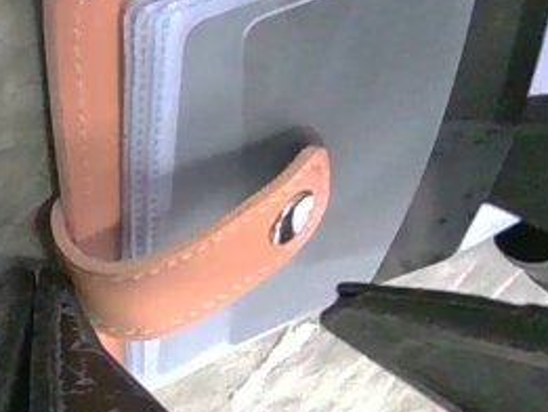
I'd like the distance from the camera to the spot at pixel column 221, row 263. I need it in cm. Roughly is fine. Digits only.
14
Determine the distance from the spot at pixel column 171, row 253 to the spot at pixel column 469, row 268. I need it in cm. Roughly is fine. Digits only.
17
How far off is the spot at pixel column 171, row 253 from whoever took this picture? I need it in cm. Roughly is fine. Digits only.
13
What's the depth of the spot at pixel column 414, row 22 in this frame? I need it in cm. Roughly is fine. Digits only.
15
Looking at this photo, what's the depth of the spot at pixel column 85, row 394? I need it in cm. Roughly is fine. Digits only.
9
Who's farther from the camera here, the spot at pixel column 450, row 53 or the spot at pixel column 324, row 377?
spot at pixel column 324, row 377
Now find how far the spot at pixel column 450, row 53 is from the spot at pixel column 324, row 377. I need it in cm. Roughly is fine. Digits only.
13
